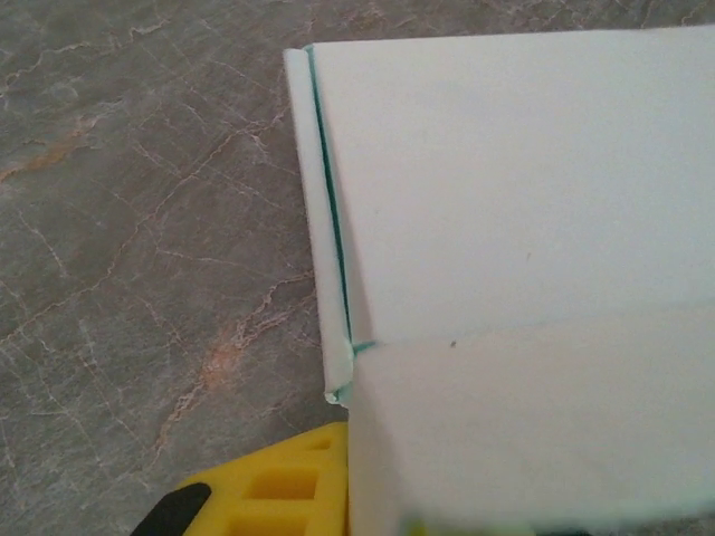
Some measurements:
Prompt: The spot at pixel x=596, y=125 and the spot at pixel x=126, y=80: which is further from the camera?
Response: In this photo, of the spot at pixel x=596, y=125 and the spot at pixel x=126, y=80, the more distant one is the spot at pixel x=126, y=80.

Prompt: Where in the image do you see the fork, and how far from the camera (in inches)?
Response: There isn't a fork in this view.

Prompt: Find out if the paper box at x=503, y=190 is farther than 2 in from the camera
True or false?
Response: True.

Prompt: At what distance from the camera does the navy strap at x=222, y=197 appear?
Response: I can't find the navy strap in this picture.

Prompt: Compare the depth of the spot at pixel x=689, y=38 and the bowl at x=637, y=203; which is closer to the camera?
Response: I don't see any bowl in this image.

Prompt: i need the depth for the spot at pixel x=626, y=24
Response: From the viewpoint of this photo, the spot at pixel x=626, y=24 is 7.9 in away.

